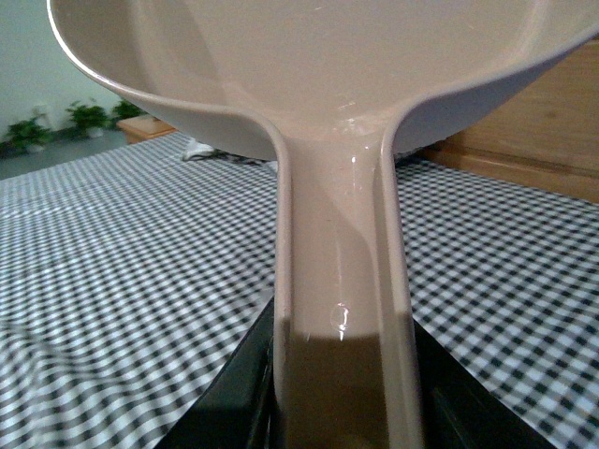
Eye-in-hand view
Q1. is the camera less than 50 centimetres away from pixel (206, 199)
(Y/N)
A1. N.

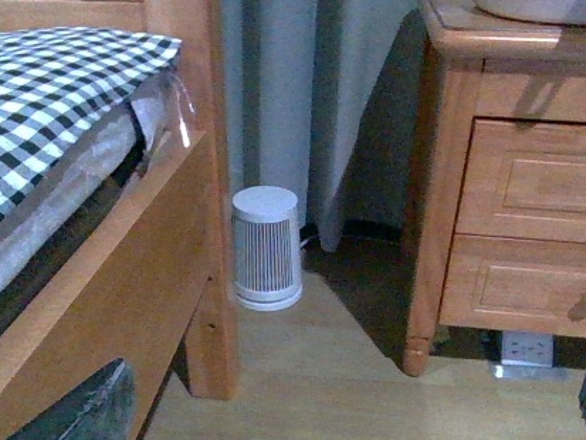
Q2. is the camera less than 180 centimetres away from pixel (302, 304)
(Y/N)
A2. Y.

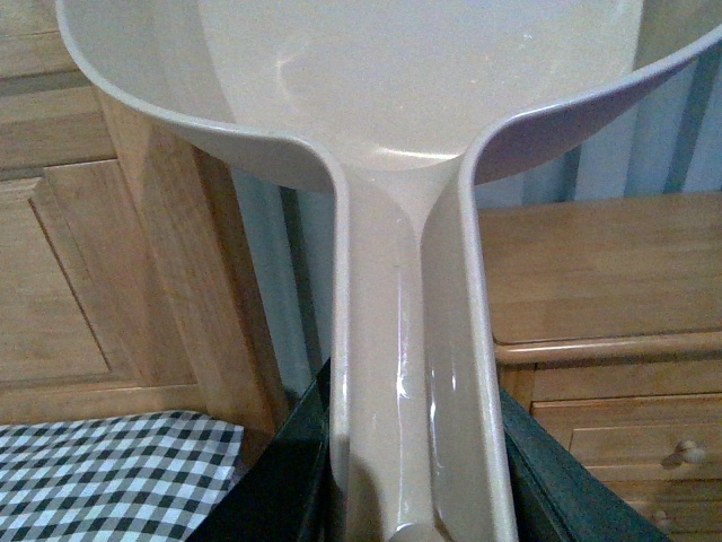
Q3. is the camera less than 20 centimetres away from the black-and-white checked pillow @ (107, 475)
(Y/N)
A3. N.

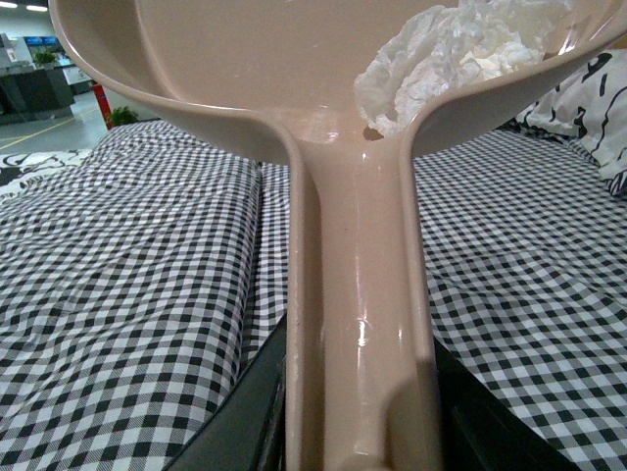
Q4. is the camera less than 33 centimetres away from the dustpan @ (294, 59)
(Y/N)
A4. Y.

